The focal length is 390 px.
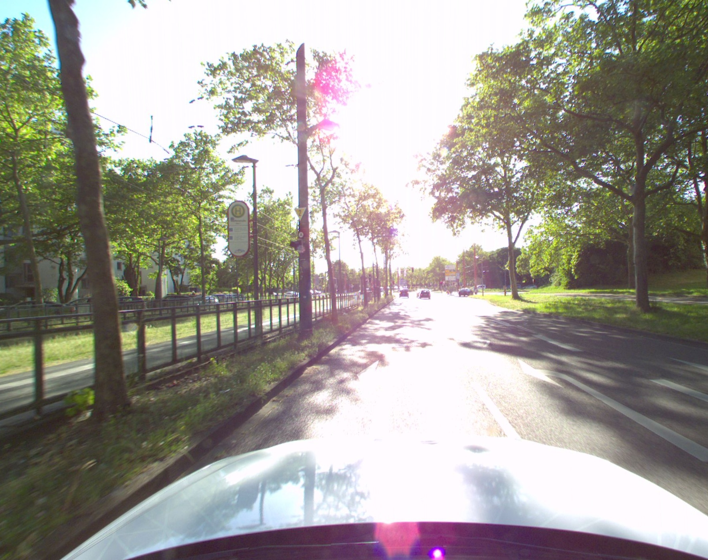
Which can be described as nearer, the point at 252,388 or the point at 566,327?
the point at 252,388

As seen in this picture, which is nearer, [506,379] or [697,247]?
[506,379]

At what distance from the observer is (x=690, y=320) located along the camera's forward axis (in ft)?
36.4

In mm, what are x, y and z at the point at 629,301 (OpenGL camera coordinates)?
(14554, -1105, -18759)

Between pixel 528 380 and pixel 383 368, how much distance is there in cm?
267

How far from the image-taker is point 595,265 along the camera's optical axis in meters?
39.2

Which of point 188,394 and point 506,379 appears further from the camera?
point 506,379

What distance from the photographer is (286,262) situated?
76098mm

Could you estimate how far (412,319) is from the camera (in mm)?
18976

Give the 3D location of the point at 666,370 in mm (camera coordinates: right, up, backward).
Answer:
(5634, -1609, -6294)

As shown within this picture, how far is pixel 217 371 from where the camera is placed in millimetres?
6399

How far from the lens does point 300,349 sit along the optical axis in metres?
9.04

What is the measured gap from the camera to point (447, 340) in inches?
433

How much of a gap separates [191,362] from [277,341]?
10.4 ft

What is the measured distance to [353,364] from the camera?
808 centimetres

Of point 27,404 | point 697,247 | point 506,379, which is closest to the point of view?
point 27,404

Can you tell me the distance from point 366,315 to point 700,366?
47.1 feet

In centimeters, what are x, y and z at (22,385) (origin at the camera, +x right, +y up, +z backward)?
(-433, -138, -570)

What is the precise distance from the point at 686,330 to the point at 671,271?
1370 inches

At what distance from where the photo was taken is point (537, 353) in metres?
8.49

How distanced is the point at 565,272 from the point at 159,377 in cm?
4585

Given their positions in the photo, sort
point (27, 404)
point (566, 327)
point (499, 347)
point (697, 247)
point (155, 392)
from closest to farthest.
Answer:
point (27, 404)
point (155, 392)
point (499, 347)
point (566, 327)
point (697, 247)

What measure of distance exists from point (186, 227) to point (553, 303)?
1407 inches
